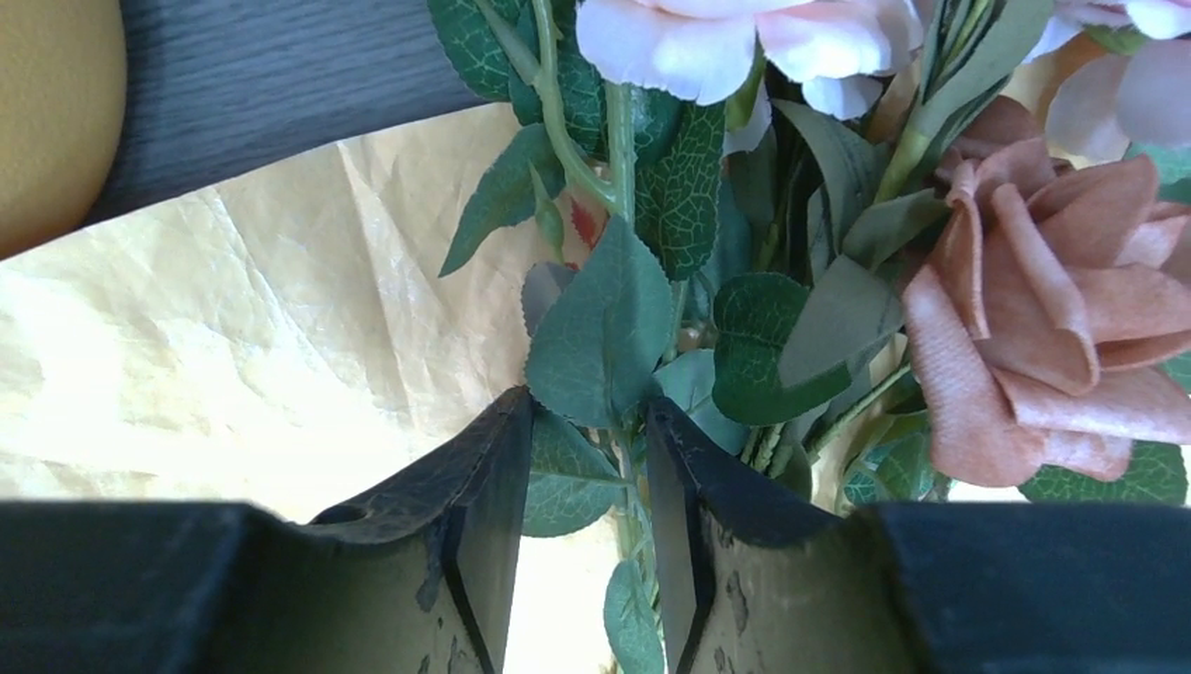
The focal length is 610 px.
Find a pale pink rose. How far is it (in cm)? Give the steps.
Pixel: (676, 45)
Edge pixels: (589, 59), (910, 59)
Span in the image = 910 - 589 = 321 px
Actual span ≈ 5.5 cm
Depth = focal length · actual span / span in the image = 610 · 5.5 / 321 = 10.5 cm
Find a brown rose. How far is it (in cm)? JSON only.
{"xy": [1048, 294], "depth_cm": 10.3}
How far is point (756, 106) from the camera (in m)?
0.118
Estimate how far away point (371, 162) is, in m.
0.127
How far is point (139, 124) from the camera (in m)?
0.123
